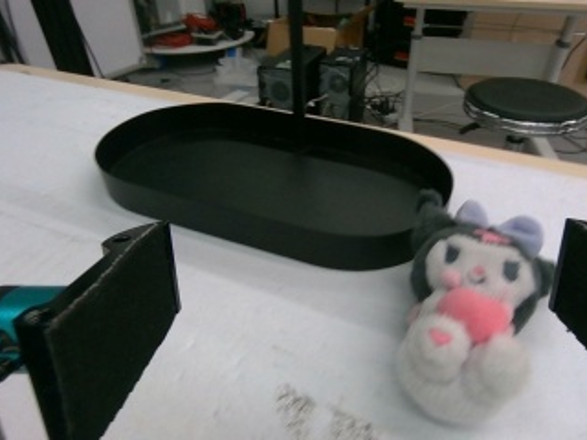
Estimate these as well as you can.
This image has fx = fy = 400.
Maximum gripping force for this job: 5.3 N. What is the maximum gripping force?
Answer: The maximum gripping force is 5.3 N.
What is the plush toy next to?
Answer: The plush toy is next to a black tray.
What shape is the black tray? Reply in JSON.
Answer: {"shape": "oval"}
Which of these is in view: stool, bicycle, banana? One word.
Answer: Stool
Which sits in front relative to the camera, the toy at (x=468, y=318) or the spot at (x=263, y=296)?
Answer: The toy at (x=468, y=318).
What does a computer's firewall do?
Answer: A firewall filters network traffic to block unwanted connections.
